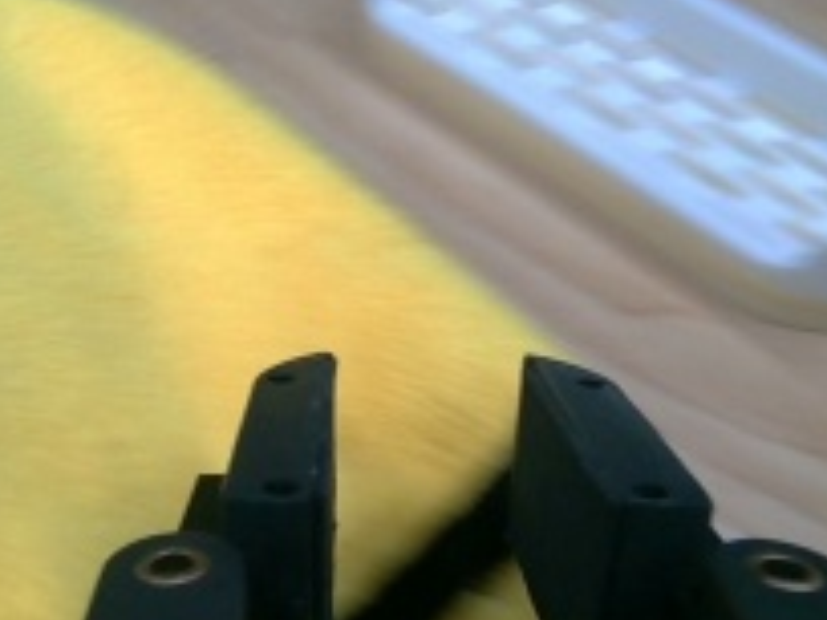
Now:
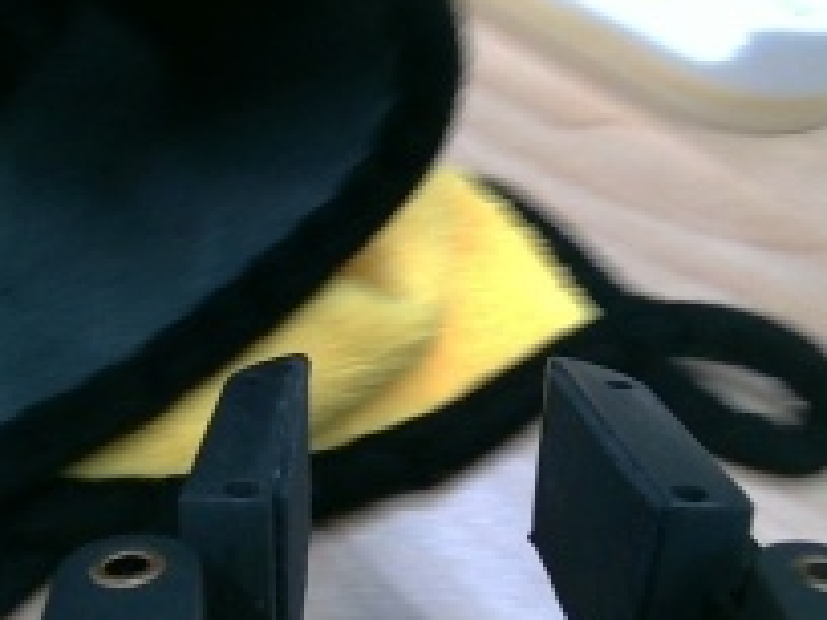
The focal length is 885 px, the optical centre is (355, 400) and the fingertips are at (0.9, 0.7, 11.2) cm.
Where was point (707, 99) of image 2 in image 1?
[768, 298]
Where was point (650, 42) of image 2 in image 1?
[716, 241]
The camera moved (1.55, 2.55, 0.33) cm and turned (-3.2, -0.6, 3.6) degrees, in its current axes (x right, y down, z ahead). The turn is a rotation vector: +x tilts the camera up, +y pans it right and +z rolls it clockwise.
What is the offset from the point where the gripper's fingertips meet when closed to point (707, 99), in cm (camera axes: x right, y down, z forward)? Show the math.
Match in image 1: (768, 298)
Lens distortion: small
With the camera's turn undone = (768, 298) rotated by (3.2, 0.6, -3.6) degrees = (774, 220)
Parallax in y = 220 − 99 = 121 px
Pixels from centre = 220 − 400 = -180 px
Depth = (focal length × move down − pixels from centre × move ahead) ÷ parallax = (885 × 2.55 − (-180) × 0.33) ÷ 121 = (2256.75 − (-59.4)) ÷ 121 = 2316.15 ÷ 121 = 19.1 cm
Right of the camera = (x − centre x) × depth ÷ focal length = (707 − 355) × 19.1 ÷ 885 = 7.6 cm
Down from the camera = (y − centre y) × depth ÷ focal length = (99 − 400) × 19.1 ÷ 885 = -6.5 cm
From the fingertips = (right, down, depth) − fingertips = (7.6, -6.5, 19.1) − (0.9, 0.7, 11.2) = (6.7, -7.2, 7.9) cm
If I closed now, would that point be between the fingertips? no
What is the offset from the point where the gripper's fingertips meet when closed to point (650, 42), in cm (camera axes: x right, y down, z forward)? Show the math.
Match in image 1: (716, 241)
Lens distortion: small
With the camera's turn undone = (716, 241) rotated by (3.2, 0.6, -3.6) degrees = (719, 165)
Parallax in y = 165 − 42 = 123 px
Pixels from centre = 165 − 400 = -235 px
Depth = (focal length × move down − pixels from centre × move ahead) ÷ parallax = (885 × 2.55 − (-235) × 0.33) ÷ 123 = (2256.75 − (-77.55)) ÷ 123 = 2334.3 ÷ 123 = 19.0 cm
Right of the camera = (x − centre x) × depth ÷ focal length = (650 − 355) × 19.0 ÷ 885 = 6.3 cm
Down from the camera = (y − centre y) × depth ÷ focal length = (42 − 400) × 19.0 ÷ 885 = -7.7 cm
From the fingertips = (right, down, depth) − fingertips = (6.3, -7.7, 19.0) − (0.9, 0.7, 11.2) = (5.4, -8.4, 7.8) cm
If I closed now, would that point be between the fingertips? no
